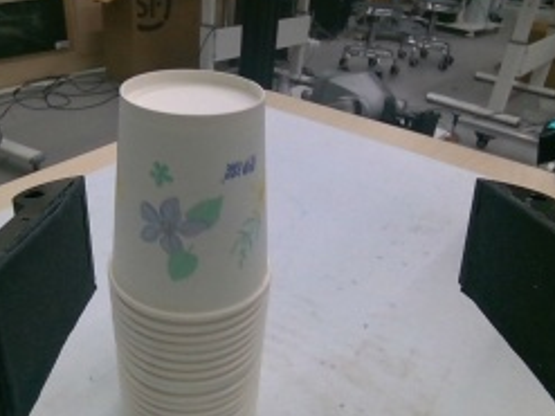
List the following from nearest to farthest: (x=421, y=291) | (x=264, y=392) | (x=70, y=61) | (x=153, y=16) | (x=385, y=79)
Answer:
(x=264, y=392) → (x=421, y=291) → (x=153, y=16) → (x=70, y=61) → (x=385, y=79)

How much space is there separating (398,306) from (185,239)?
0.746ft

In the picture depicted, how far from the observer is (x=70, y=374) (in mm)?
275

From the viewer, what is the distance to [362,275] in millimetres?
384

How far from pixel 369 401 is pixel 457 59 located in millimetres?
3902

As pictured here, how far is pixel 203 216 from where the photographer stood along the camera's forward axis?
0.562 ft

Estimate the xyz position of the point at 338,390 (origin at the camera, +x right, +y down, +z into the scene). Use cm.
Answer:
(3.5, 10.6, 29.0)

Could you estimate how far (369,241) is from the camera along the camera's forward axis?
42.5cm

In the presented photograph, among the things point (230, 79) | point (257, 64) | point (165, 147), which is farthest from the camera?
point (257, 64)

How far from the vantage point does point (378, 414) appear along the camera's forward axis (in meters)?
0.279

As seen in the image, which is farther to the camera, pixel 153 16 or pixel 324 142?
pixel 153 16

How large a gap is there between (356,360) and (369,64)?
10.469 ft

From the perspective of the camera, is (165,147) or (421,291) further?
(421,291)

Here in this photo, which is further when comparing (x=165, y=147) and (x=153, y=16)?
(x=153, y=16)

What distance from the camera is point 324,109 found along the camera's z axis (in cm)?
75.2

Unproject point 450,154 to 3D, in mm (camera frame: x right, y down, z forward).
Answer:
(217, -69, 638)

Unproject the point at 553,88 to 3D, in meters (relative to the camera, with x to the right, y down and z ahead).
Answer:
(1.679, -0.730, 3.113)

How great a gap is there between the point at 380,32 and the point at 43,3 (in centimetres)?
265.7

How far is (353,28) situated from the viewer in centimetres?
430.7

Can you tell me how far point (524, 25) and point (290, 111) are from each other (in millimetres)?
2137

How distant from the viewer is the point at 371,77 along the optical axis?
6.990 feet

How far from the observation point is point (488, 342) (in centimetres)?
33.7

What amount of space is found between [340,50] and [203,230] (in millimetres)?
3729
